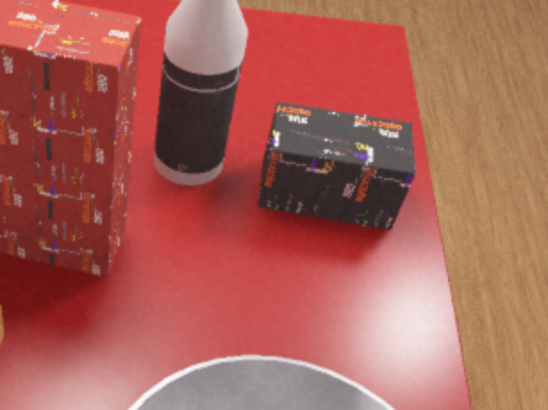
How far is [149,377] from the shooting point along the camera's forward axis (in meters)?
0.617

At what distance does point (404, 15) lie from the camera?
2.339 m

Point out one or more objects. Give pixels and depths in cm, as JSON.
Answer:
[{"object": "bottle", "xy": [200, 73], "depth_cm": 67.8}]

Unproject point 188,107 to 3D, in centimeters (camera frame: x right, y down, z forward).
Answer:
(-7.5, -8.5, 70.4)

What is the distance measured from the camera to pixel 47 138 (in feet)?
1.872

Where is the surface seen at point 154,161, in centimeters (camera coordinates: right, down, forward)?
(-11.6, -4.3, 77.9)

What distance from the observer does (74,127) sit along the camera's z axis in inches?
22.07

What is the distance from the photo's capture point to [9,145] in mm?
580

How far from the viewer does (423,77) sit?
214.7 centimetres

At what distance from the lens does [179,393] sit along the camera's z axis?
574mm

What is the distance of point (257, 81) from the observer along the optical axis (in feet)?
2.954

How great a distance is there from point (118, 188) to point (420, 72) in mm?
1637
